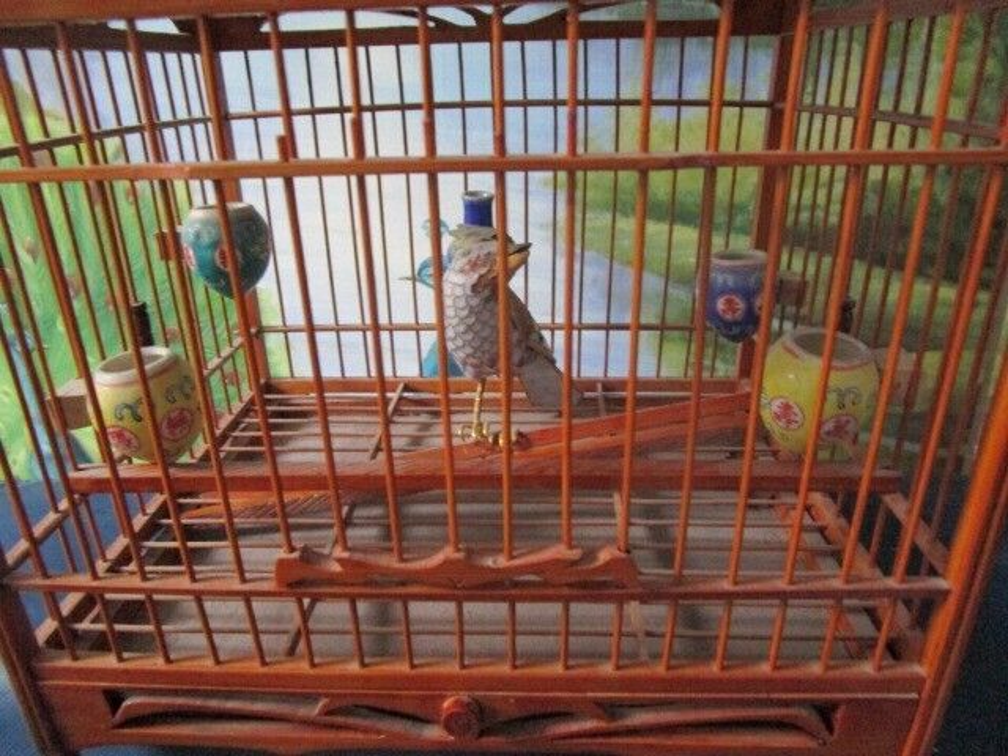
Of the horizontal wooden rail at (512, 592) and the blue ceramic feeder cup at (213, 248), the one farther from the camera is the blue ceramic feeder cup.
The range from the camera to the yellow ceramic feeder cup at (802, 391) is 37.4 centimetres.
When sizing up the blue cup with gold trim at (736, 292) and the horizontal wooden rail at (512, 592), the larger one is the horizontal wooden rail.
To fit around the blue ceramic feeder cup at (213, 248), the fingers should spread 4.0 centimetres.
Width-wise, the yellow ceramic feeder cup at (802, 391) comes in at 4.4 centimetres.
